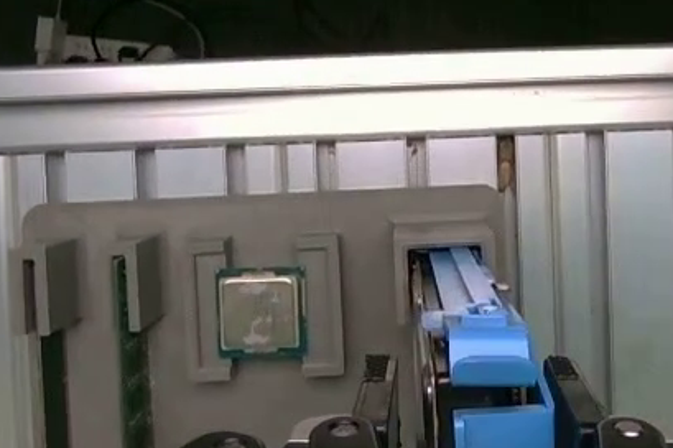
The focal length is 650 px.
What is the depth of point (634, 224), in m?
0.292
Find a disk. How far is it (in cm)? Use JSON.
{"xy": [489, 361], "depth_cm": 13.0}
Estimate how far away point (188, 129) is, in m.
0.285
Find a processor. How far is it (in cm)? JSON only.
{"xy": [259, 312], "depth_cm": 26.6}
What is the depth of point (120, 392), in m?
0.251
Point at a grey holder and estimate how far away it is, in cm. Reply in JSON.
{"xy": [356, 224], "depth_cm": 27.9}
